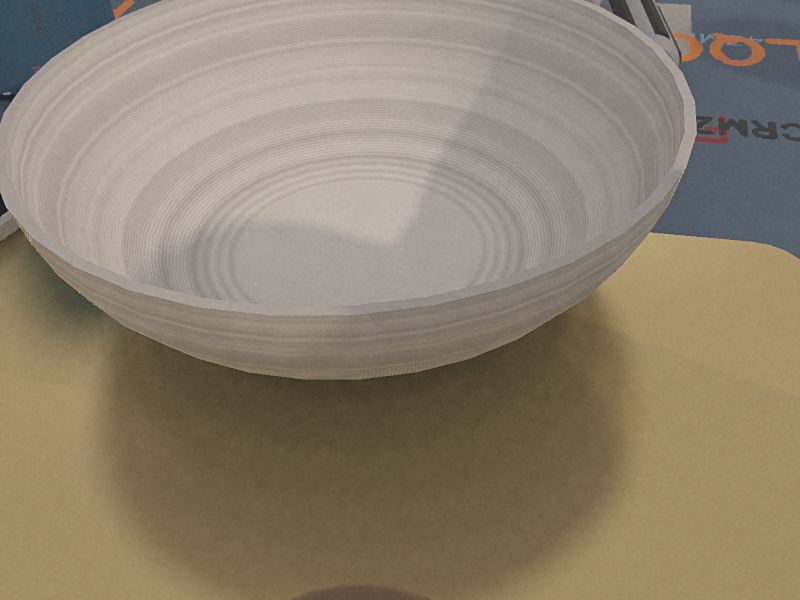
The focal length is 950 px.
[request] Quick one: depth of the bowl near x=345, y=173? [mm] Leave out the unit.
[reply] 336
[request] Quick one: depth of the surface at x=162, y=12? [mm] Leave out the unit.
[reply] 321
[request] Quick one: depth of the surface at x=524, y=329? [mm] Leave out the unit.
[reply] 224
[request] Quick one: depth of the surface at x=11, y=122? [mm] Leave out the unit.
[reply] 262
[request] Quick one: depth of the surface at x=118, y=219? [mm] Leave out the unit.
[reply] 292
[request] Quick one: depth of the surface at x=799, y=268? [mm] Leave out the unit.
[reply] 295
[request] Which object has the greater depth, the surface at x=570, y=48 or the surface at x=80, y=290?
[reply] surface at x=570, y=48
